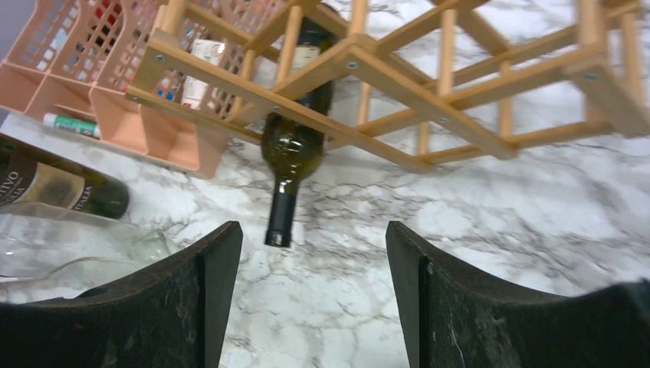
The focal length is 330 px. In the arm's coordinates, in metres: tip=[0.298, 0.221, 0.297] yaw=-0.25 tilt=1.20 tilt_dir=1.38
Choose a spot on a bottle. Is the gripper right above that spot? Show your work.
Bottle: at (295, 142)
Where the gripper would land: (353, 271)
Offset right in the image: about -0.053 m
Offset up in the image: about 0.129 m
Image right, in the arm's axes = (cos(yaw), sin(yaw)) = (cos(-0.25), sin(-0.25)) = (0.969, -0.247)
Image up, in the arm's axes = (-sin(yaw), cos(yaw)) = (0.247, 0.969)
Move = offset right * image right + offset up * image up = -0.053 * (0.969, -0.247) + 0.129 * (0.247, 0.969) = (-0.019, 0.138) m
Goal = tip + move = (0.298, 0.221) + (-0.019, 0.138) = (0.279, 0.359) m
Length of the move = sqrt((-0.019)^2 + 0.138^2) = 0.139 m
Lined up (within 0.02 m)? 0.139 >= 0.02, so no
